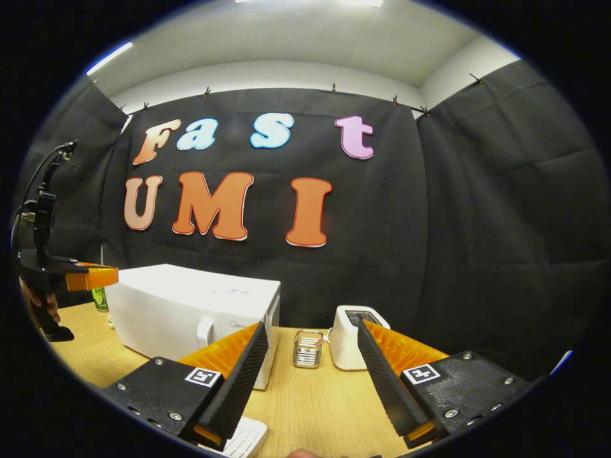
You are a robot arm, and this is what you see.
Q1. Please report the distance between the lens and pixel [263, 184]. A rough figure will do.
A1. About 785 millimetres.

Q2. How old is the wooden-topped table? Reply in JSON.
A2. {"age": null, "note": "can't tell from the photo"}

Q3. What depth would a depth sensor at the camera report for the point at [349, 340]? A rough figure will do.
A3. About 400 millimetres.

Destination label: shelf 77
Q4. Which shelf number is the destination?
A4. Shelf 77

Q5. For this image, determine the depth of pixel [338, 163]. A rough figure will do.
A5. About 816 millimetres.

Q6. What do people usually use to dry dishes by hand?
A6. A dish towel

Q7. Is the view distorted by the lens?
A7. Yes, it's a fisheye view.

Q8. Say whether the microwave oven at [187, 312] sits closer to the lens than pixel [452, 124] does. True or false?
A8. True.

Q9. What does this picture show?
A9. A gripper's black and orange fingers reach over a wooden table with white appliances, in front of black curtains with colourful letters spelling "Fast UMI".

